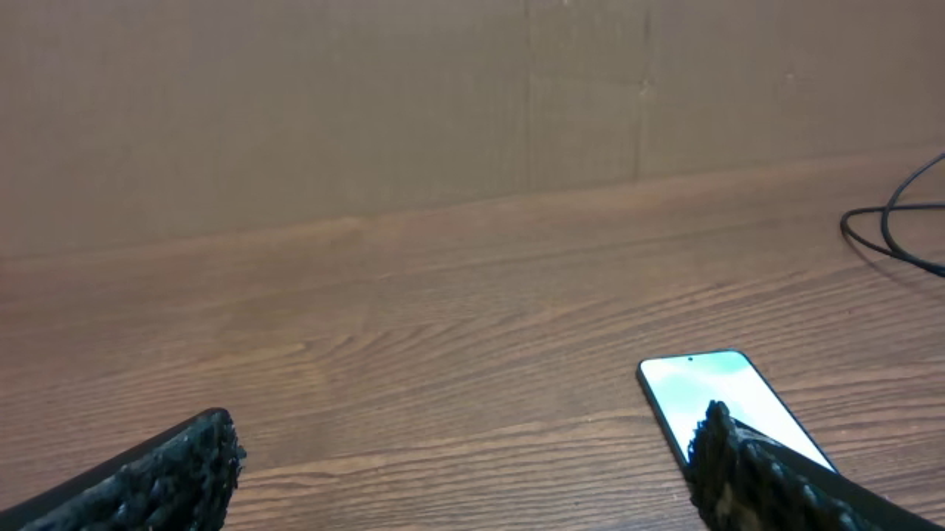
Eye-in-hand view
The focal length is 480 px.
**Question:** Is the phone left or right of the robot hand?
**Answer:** The answer is right.

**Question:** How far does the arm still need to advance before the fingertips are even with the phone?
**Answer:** About 0.179 m along the axis.

